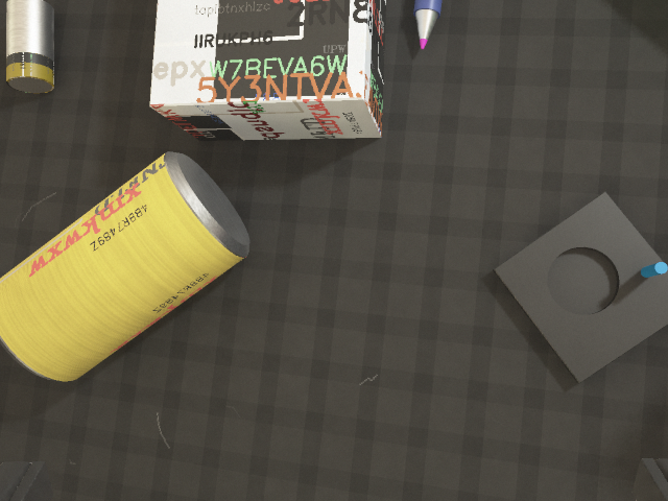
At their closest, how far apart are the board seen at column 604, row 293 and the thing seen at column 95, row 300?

about 5 in

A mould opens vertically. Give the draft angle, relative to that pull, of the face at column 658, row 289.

about 90 deg

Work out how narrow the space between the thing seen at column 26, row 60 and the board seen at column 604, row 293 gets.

about 11 in

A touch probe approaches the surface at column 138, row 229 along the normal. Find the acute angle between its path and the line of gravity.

about 5 deg

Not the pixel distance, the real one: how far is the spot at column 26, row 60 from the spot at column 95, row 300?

about 6 in

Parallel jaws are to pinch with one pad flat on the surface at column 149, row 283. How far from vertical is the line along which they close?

about 46 deg

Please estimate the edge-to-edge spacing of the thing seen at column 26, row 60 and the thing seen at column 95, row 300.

about 4 in

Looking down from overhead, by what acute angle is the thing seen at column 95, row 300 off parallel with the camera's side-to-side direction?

about 34 deg

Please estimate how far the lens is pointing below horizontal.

about 76 deg

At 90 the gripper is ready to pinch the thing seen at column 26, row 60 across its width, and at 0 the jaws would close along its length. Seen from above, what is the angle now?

about 87 deg

